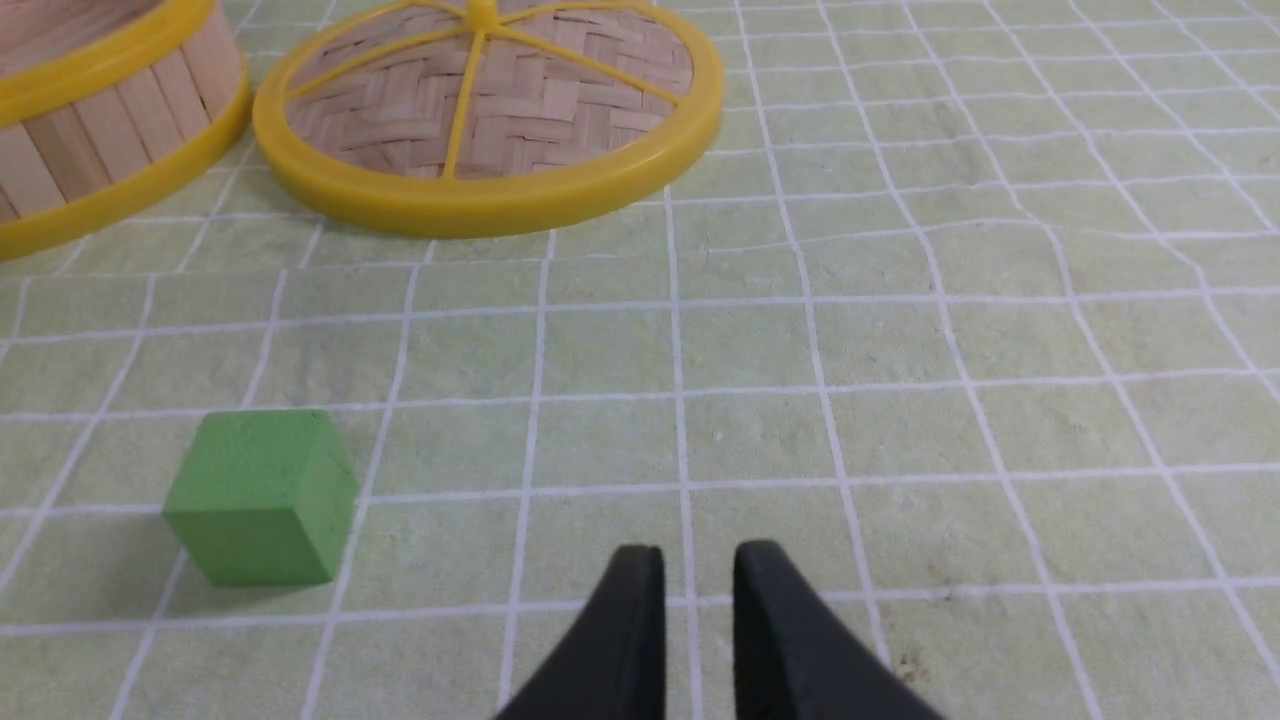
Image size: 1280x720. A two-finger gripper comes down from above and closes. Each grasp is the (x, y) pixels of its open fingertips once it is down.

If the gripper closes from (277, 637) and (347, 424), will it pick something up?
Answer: Yes

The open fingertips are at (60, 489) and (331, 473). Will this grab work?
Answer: No

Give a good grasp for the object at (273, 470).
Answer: [[155, 494], [421, 506]]

